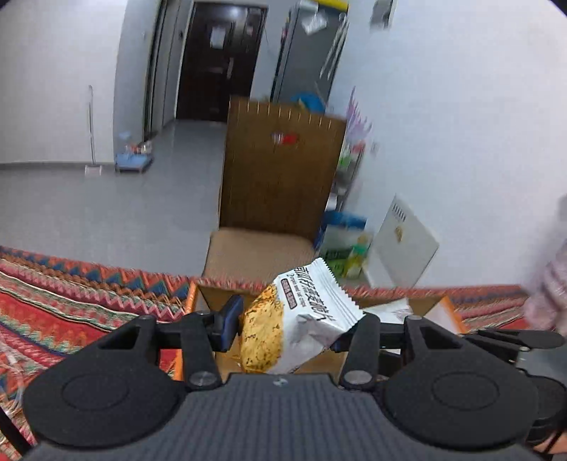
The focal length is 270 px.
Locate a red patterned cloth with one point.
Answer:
[71, 294]

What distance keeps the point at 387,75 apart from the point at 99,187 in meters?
2.35

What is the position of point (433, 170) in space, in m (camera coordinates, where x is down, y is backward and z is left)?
(-0.293, -1.014, -0.674)

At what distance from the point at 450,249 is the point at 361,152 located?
1.03m

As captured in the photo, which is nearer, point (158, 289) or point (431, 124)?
point (158, 289)

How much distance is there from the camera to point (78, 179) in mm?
1854

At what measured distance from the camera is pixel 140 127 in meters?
2.56

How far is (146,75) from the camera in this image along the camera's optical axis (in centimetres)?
228.4

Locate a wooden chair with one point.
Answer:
(279, 177)

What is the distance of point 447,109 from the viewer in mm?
896

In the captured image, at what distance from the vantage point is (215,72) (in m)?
3.53

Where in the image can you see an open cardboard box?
[209, 294]

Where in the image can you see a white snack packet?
(301, 319)

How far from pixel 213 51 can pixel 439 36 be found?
3627 mm

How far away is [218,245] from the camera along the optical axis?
847 mm

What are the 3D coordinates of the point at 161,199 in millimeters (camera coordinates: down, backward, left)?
(-281, -1882, 930)

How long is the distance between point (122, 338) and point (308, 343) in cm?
7.4

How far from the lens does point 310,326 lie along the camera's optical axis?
0.338 ft

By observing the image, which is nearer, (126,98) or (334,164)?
(334,164)

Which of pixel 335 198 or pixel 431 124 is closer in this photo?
pixel 431 124

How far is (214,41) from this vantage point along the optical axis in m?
3.21
